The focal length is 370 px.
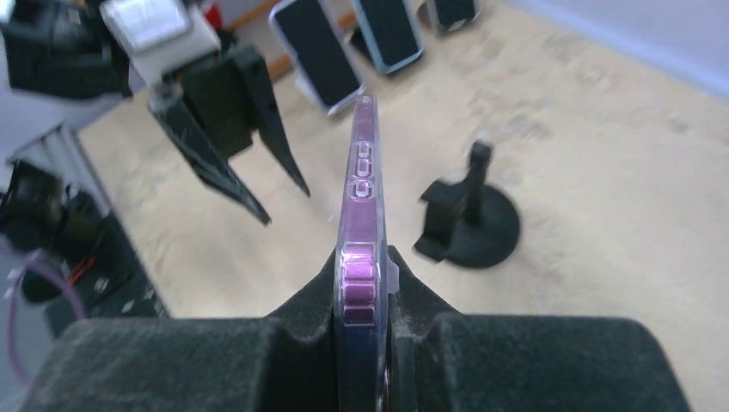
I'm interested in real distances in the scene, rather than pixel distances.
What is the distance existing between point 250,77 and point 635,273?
424 millimetres

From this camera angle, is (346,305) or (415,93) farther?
(415,93)

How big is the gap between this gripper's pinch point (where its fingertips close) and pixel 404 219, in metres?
0.325

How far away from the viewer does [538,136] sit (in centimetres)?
49.4

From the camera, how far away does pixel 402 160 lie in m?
0.514

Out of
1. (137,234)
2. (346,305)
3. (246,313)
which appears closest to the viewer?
(346,305)

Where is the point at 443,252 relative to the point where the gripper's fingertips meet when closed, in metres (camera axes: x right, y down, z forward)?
(0.063, 0.020, 0.170)

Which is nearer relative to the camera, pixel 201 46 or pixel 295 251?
pixel 201 46

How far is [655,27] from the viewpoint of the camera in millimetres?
508

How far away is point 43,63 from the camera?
28.2 centimetres

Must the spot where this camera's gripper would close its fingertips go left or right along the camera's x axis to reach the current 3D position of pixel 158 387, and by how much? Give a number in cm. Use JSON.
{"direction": "left", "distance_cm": 1.6}

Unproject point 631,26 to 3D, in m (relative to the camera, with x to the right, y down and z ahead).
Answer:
(0.374, -0.268, 0.531)

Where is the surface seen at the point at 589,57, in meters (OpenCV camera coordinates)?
(0.321, -0.229, 0.544)

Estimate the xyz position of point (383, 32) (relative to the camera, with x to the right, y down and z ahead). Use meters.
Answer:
(0.018, -0.262, 0.539)

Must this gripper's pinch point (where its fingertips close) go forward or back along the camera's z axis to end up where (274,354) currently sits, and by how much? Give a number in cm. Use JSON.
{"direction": "back", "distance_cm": 11.7}

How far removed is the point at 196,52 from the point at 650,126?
1.722 ft

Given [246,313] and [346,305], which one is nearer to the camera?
[346,305]

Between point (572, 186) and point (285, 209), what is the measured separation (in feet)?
1.206

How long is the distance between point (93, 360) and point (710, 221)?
0.545 meters

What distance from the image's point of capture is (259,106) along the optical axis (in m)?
0.298

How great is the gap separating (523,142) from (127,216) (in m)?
0.579

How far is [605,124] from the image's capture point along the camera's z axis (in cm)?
48.5

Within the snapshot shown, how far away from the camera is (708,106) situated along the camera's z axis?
0.472m

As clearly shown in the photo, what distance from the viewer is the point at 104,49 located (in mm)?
290

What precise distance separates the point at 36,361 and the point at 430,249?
51.0 cm

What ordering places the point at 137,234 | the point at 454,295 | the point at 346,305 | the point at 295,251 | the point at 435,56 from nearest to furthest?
1. the point at 346,305
2. the point at 454,295
3. the point at 295,251
4. the point at 137,234
5. the point at 435,56

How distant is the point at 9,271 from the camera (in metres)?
0.531
